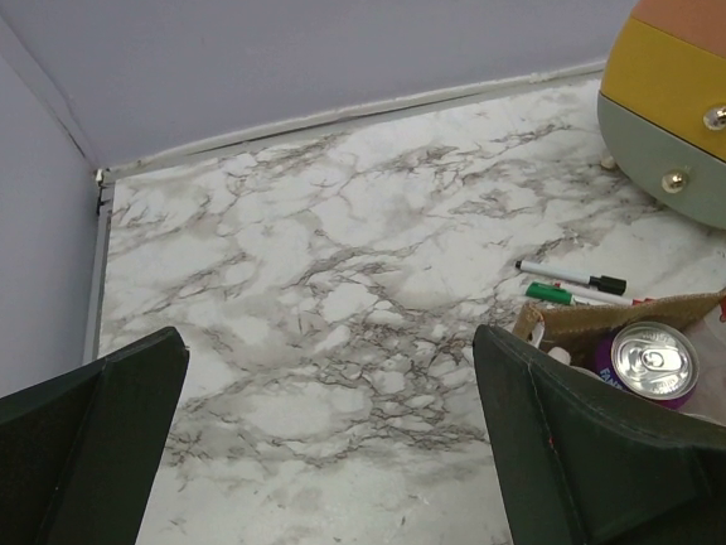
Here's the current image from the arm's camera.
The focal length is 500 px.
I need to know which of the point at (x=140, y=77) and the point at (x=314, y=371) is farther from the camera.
the point at (x=140, y=77)

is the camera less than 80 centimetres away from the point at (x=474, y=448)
yes

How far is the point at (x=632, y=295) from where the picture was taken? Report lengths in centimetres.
48.5 centimetres

